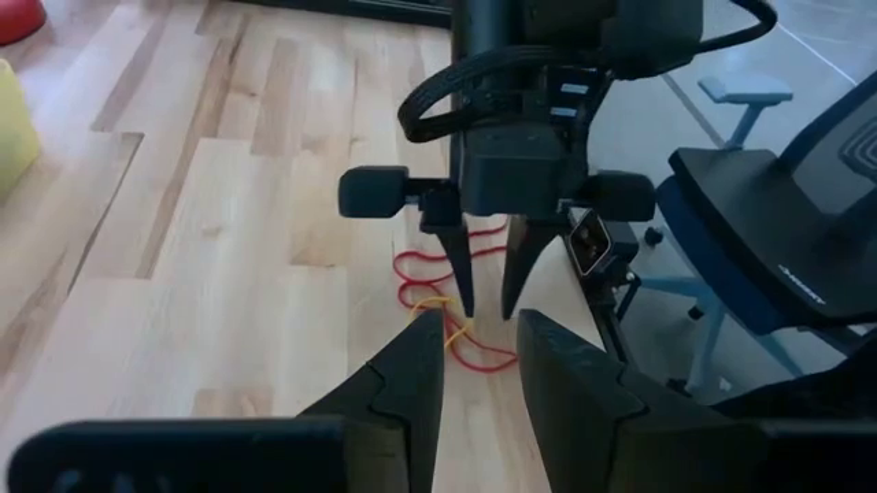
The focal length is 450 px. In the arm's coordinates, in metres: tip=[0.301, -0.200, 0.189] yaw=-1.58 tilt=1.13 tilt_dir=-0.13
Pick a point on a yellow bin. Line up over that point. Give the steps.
Yellow bin: at (25, 152)
Going straight down, the gripper lands: below the picture
Gap right in the picture ~ -0.291 m
Gap up in the picture ~ 0.220 m
Picture right, in the arm's axes = (cos(yaw), sin(yaw)) = (cos(-1.58), sin(-1.58)) = (-0.009, -1.000)
Picture up, in the arm's axes = (-sin(yaw), cos(yaw)) = (1.000, -0.009)
Move = gap right * picture right + gap up * picture up = -0.291 * (-0.009, -1.000) + 0.220 * (1.000, -0.009) = (0.223, 0.289) m
New position = tip + move = (0.301, -0.200) + (0.223, 0.289) = (0.524, 0.089) m
Distance to move = sqrt(0.223**2 + 0.289**2) = 0.365 m
Lined up to begin with (within 0.02 m)? 0.365 >= 0.02, so no
